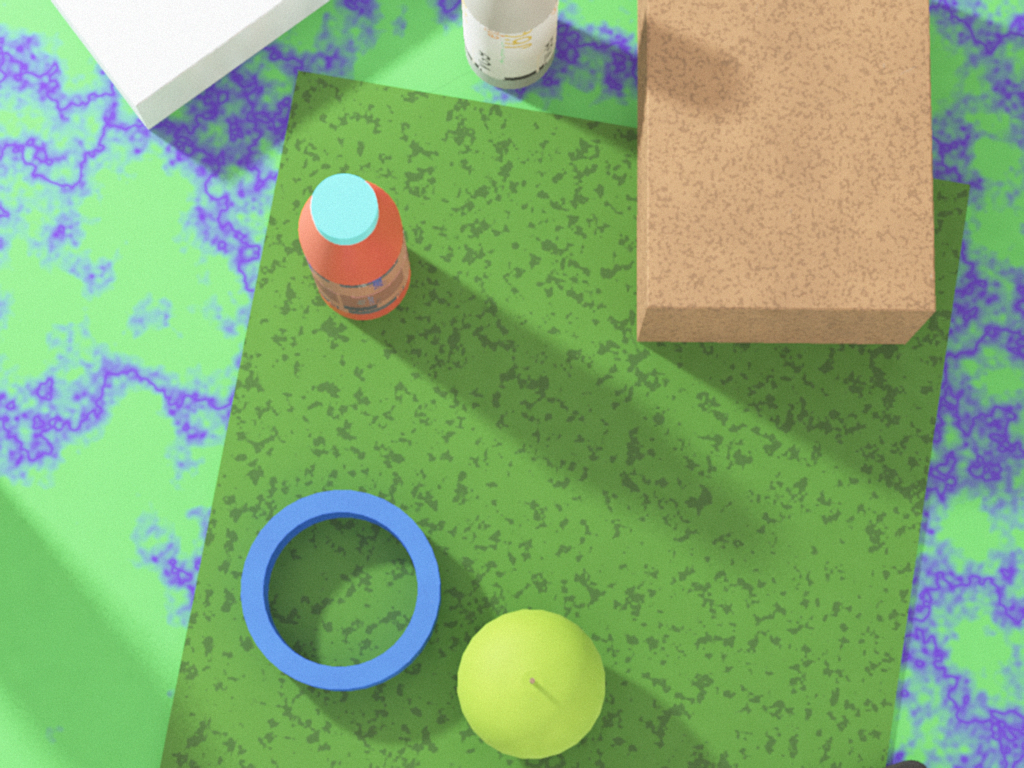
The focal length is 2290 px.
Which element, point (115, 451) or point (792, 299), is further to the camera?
point (115, 451)

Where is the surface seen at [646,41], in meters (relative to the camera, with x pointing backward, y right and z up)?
(-1.109, 0.065, 0.166)

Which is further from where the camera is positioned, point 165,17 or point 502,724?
point 165,17

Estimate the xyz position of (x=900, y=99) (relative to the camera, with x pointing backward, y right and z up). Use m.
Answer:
(-1.098, 0.186, 0.137)

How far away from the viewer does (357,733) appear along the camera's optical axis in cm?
113.1

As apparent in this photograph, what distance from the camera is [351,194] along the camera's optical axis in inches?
40.65

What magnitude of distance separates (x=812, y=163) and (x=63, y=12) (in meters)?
0.387

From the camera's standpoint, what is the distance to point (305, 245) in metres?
1.068

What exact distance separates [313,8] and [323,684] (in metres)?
0.351

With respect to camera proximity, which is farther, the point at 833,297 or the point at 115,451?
the point at 115,451

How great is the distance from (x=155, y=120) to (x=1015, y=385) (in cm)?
46.1

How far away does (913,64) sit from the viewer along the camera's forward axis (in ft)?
3.611

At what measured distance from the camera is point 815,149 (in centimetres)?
109.3

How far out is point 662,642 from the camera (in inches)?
44.84

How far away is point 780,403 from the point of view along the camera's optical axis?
1.159 metres

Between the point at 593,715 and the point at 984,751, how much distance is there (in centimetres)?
20.2

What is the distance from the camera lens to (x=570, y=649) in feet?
3.542

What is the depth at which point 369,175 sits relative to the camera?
1179 millimetres

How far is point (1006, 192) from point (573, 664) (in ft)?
1.114

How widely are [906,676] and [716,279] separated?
0.226 metres

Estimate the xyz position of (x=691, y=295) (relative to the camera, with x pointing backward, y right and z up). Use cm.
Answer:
(-108.1, 8.5, 4.2)
